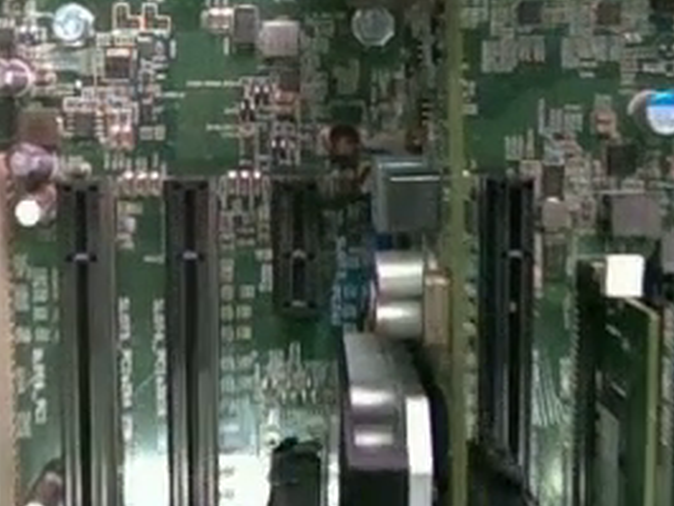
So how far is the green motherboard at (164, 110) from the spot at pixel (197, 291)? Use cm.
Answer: 3.6 cm
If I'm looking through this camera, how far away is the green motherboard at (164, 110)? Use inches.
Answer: 7.6 in
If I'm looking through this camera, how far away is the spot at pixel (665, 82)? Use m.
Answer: 0.196 m
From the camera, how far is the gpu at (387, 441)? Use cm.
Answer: 12.3 cm
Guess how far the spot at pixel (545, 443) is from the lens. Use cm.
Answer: 20.4 cm
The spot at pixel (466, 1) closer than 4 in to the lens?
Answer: No
